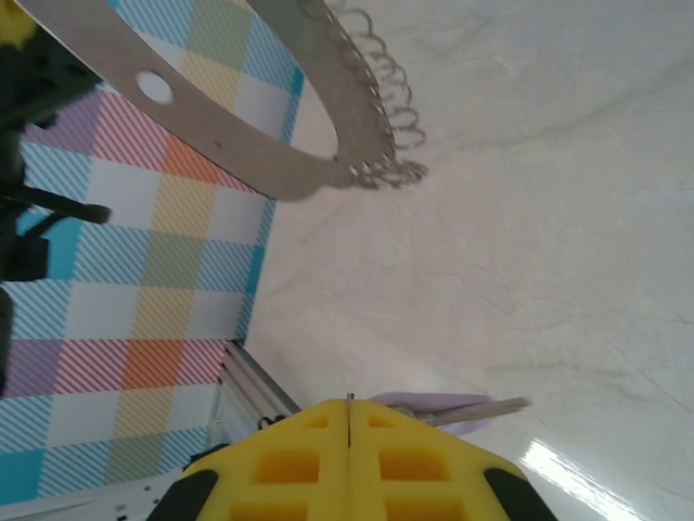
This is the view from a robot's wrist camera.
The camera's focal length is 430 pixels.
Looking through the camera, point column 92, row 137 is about 56cm away.
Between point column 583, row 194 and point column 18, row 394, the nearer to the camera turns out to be point column 583, row 194.
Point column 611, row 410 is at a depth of 27cm.
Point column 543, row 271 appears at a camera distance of 32cm.
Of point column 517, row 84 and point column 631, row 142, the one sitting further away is point column 517, row 84.
